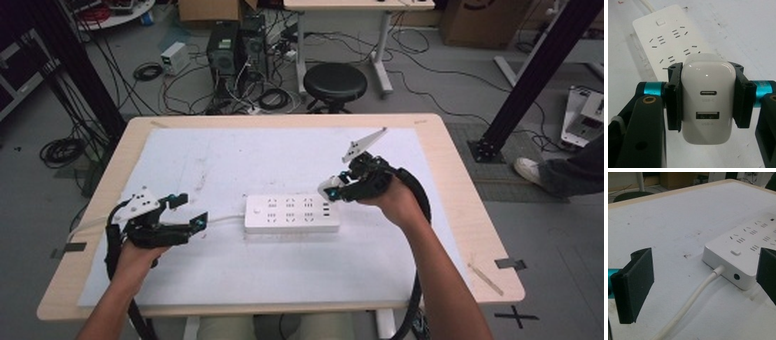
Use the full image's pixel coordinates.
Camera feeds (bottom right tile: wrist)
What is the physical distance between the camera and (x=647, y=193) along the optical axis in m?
1.089

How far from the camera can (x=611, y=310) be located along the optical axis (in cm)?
17.3

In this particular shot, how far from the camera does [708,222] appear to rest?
0.353 m

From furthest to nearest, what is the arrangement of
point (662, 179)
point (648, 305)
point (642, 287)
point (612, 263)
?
point (662, 179) > point (612, 263) > point (648, 305) > point (642, 287)

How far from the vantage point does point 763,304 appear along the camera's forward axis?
195mm

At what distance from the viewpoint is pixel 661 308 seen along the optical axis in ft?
0.591

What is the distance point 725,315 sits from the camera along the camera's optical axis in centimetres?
17.9

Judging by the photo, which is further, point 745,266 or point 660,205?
point 660,205

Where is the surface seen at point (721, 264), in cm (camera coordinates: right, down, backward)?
(4.2, 1.3, -21.8)

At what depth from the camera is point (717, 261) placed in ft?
0.730

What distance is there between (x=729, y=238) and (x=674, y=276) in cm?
11.1

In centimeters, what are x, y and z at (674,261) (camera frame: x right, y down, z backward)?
(-2.9, 0.8, -24.4)

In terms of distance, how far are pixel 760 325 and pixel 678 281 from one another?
4.50 inches

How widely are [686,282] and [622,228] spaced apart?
7.42 inches

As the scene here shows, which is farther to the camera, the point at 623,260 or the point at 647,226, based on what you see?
the point at 647,226

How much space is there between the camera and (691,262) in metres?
0.244

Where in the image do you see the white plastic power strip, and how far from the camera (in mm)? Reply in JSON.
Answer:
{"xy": [753, 247], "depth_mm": 239}

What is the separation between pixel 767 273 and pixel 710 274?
0.114 m
